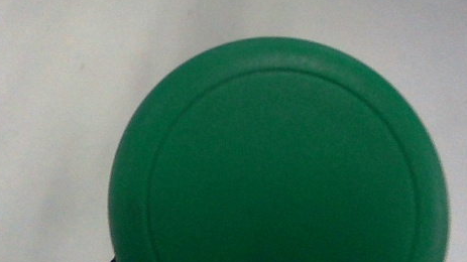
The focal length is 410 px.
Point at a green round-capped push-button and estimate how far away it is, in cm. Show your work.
Location: (278, 186)
Endpoints: (109, 184), (445, 184)
Size in the image = 445 − 109 = 336 px
Real size ≈ 5.7 cm
Distance = focal length × real size ÷ size in the image = 410 × 5.7 ÷ 336 = 7.0 cm
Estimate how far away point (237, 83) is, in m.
0.07
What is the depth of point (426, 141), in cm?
6.9
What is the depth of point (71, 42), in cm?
29.3
